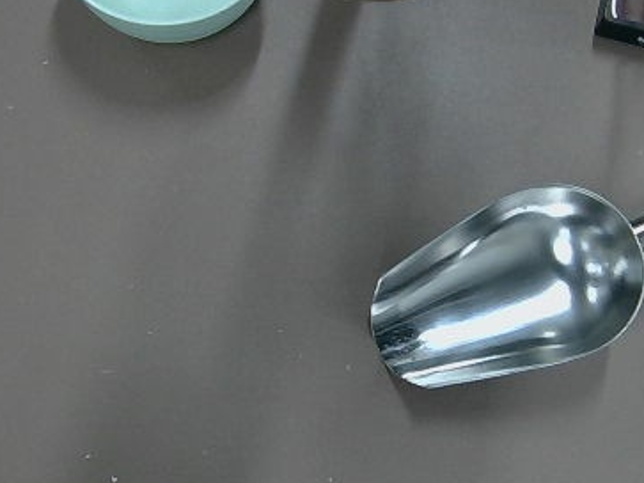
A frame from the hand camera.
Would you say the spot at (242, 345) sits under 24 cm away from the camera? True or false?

false

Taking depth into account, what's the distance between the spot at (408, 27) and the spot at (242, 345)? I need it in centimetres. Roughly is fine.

23 cm

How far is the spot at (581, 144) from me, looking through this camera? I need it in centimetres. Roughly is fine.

51 cm

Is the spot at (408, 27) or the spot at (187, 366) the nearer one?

the spot at (187, 366)

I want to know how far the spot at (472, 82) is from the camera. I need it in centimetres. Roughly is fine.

53 cm

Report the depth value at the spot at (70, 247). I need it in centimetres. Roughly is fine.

48 cm

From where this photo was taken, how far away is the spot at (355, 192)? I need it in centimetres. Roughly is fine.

50 cm

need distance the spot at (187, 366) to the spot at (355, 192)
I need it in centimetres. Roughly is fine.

14 cm

